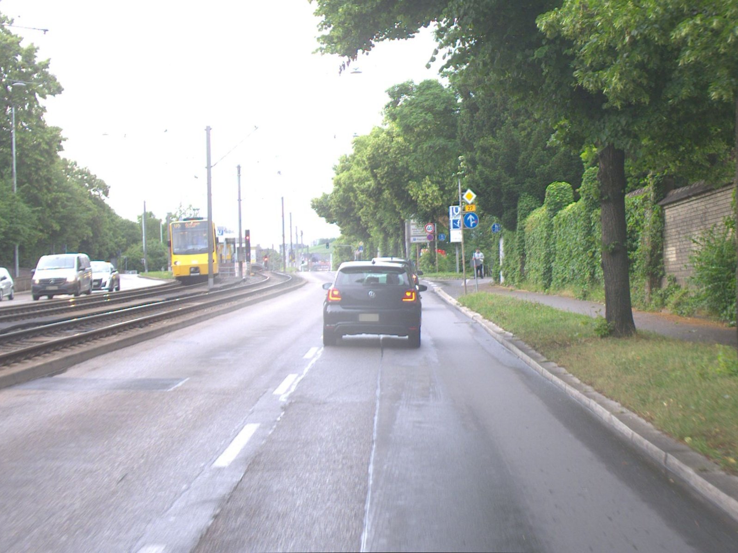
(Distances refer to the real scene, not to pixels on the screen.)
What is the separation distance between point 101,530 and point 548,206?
161 ft

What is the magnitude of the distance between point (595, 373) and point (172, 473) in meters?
8.14

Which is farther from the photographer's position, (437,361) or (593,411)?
(437,361)

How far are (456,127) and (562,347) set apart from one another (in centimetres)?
5302

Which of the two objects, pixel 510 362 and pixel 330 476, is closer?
pixel 330 476

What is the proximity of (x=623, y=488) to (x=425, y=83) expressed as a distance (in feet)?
213

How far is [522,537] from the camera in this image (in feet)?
27.5

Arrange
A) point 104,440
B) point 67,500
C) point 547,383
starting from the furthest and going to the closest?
point 547,383 → point 104,440 → point 67,500

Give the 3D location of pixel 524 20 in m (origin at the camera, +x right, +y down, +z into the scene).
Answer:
(2.39, -3.90, 24.20)

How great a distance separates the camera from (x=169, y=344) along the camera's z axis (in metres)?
24.7

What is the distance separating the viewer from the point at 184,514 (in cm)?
905

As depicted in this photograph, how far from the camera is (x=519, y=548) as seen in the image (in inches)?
320

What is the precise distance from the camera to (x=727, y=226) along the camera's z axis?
29653 millimetres

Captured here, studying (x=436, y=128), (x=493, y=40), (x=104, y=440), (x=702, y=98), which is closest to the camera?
(x=104, y=440)

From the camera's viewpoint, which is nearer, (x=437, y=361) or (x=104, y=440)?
(x=104, y=440)

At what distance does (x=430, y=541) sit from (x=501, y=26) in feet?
54.0

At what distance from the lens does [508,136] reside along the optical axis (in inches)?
2417

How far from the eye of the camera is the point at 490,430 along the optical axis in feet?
43.5

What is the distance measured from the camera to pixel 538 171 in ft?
199

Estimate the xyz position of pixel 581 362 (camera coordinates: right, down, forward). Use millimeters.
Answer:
(2631, 1064, 19559)

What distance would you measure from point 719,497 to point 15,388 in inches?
367

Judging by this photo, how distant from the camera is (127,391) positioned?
16.6m

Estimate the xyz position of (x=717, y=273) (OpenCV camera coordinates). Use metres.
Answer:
(6.44, -0.06, 29.19)
